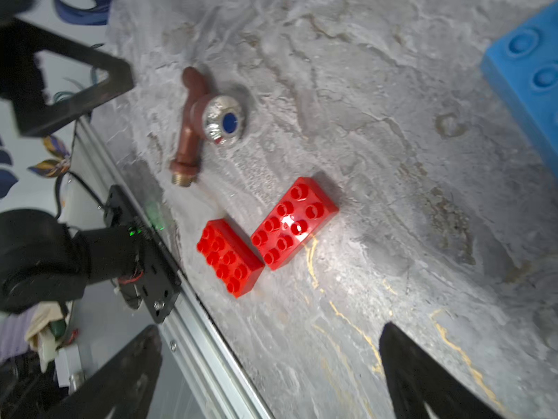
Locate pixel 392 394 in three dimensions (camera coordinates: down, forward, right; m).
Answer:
(0.064, 0.090, 0.042)

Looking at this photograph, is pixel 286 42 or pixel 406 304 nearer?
pixel 406 304

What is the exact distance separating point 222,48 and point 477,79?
0.198 m

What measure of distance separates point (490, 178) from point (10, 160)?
0.661m

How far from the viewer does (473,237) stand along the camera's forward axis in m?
0.128

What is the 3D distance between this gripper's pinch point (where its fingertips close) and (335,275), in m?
0.088

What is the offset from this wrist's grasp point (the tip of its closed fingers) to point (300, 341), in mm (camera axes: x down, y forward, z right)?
(51, 97, 19)

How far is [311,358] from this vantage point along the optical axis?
18.9 cm

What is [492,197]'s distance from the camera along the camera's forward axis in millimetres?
123

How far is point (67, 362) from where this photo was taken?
1.595 feet

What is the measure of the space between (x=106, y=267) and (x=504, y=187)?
14.26 inches

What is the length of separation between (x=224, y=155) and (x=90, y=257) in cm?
19.2

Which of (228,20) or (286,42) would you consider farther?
(228,20)

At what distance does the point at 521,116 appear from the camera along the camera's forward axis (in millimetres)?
111

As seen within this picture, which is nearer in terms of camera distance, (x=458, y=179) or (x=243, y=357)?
(x=458, y=179)

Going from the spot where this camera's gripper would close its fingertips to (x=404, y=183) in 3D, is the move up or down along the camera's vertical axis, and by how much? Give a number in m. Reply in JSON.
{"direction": "up", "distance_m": 0.064}

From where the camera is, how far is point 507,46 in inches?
4.05

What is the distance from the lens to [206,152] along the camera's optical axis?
24.2cm

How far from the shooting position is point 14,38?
136 millimetres

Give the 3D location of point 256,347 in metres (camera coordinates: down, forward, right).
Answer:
(0.120, 0.221, -0.021)

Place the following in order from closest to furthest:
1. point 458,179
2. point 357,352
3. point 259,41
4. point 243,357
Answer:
1. point 458,179
2. point 357,352
3. point 259,41
4. point 243,357

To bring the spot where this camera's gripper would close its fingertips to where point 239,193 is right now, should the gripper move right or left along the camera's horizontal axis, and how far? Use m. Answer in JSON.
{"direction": "left", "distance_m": 0.035}

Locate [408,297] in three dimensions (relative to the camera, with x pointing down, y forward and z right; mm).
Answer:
(50, 146, 79)

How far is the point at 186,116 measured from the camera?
8.80 inches

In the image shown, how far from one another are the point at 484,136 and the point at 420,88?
40mm

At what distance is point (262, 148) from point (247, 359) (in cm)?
18.6

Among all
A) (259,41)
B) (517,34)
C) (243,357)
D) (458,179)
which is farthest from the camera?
(243,357)
